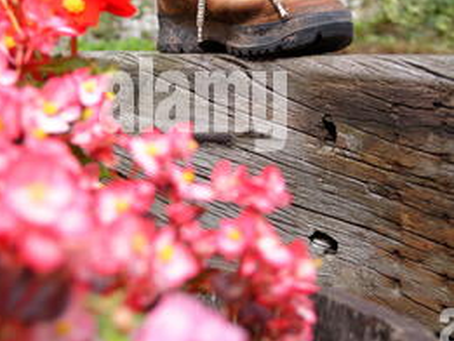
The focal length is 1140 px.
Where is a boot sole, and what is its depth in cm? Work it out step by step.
Pixel: (261, 35)
Edges: (159, 40), (352, 32)
Size in the image = sqrt((352 - 159)^2 + (40 - 32)^2) = 193 px
Physical size: about 26.1 cm
Depth = focal length * physical size / size in the image = 1140 * 26.1 / 193 = 154.2 cm
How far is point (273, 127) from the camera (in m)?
1.568
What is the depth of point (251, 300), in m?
0.977
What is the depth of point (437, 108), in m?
1.434
